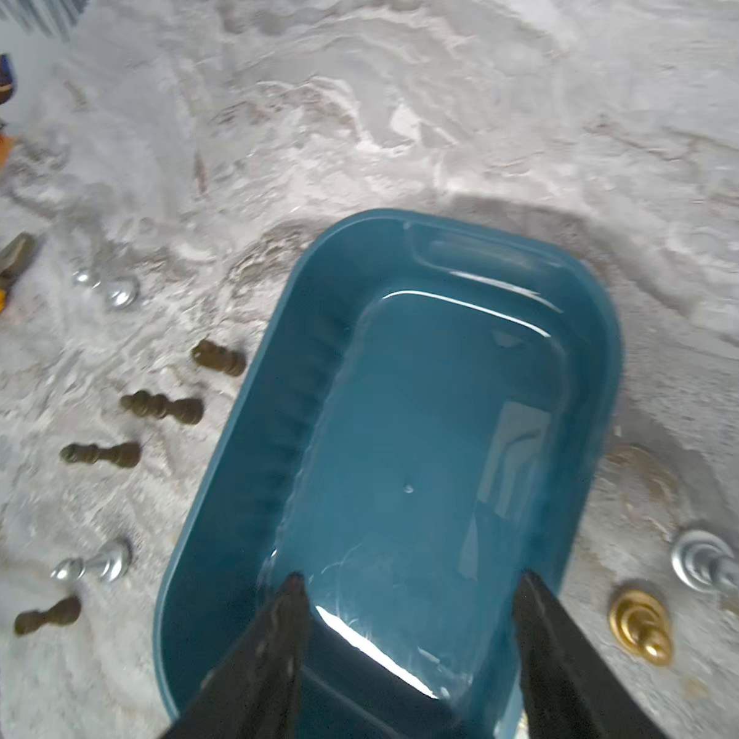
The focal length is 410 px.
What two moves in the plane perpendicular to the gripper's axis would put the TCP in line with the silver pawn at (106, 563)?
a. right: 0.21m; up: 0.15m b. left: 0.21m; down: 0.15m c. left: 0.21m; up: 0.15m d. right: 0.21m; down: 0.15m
b

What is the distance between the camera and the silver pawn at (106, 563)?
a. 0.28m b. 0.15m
a

